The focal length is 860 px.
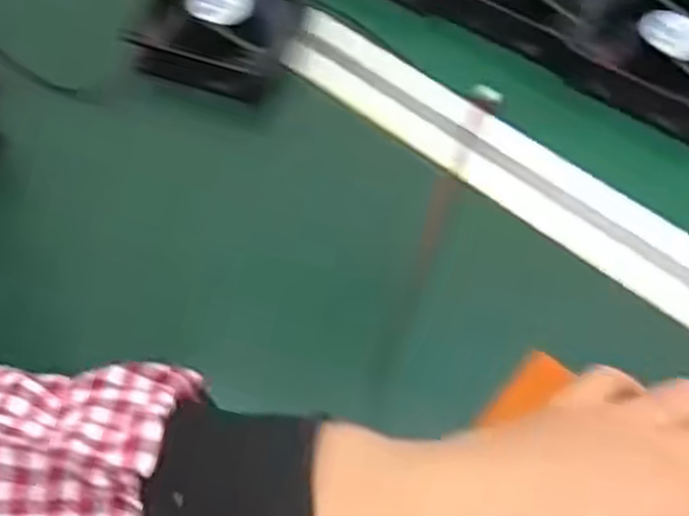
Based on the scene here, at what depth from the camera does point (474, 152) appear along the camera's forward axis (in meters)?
0.426

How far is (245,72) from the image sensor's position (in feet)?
1.454

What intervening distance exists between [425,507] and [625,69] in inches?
11.15

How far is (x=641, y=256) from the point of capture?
411 millimetres

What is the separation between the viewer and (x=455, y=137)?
16.82 inches

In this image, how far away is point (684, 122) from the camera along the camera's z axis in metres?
0.436

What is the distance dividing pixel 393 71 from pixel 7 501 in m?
0.297

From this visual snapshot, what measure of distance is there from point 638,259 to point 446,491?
0.668 feet

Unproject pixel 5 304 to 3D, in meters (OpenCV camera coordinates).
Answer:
(-0.198, 0.027, 0.488)

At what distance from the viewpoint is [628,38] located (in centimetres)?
45.0

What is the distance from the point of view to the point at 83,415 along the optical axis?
0.254 meters

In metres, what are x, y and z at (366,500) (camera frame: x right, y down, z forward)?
(0.005, 0.066, 0.245)

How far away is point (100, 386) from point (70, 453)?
3.8 centimetres

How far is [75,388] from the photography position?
0.266 meters

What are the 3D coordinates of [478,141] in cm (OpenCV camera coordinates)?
(6.5, -5.8, 42.9)

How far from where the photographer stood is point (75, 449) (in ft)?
0.764
